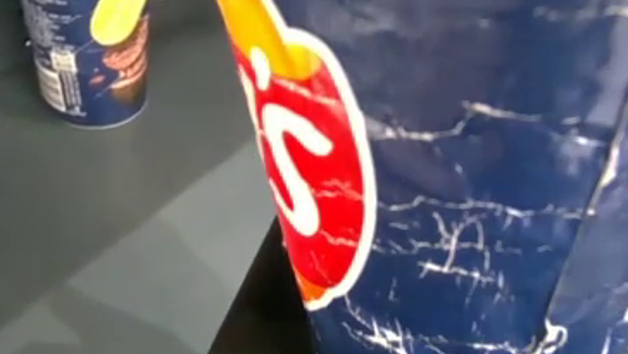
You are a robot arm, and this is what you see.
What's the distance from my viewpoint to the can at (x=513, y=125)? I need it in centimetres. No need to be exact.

4 cm.

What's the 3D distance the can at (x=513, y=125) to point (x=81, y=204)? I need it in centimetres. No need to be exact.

35 cm.

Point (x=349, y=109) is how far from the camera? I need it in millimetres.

46 mm.

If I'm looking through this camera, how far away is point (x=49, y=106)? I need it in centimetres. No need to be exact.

40 cm.

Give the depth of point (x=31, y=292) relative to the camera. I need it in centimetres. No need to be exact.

31 cm.

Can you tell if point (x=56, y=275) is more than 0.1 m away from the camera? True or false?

True.

